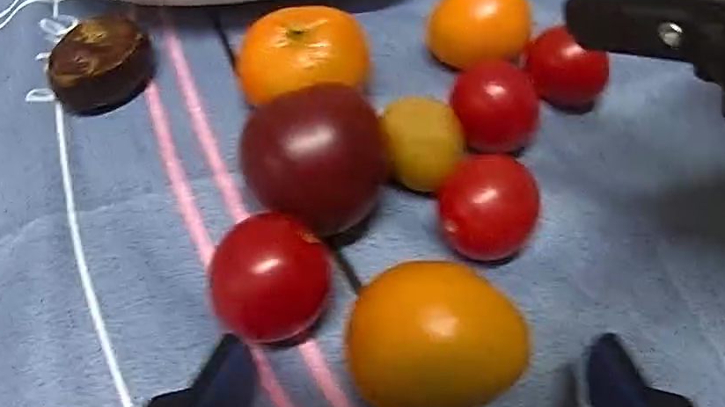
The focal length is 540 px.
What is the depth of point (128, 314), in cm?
13.1
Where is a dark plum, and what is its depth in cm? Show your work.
Position in the image: (314, 159)
Opposite edges: (295, 91), (334, 234)
Size in pixels = sqrt((334 - 295)^2 + (234 - 91)^2) = 148 px
Actual size: about 3.9 cm
Distance from the camera = focal length * actual size / size in pixels = 540 * 3.9 / 148 = 14.2 cm
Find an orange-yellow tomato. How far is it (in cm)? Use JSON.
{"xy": [437, 341], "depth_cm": 10.4}
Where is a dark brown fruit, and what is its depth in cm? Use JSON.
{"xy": [101, 64], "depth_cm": 16.1}
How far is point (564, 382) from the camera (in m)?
0.133
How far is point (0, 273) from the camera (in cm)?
13.1
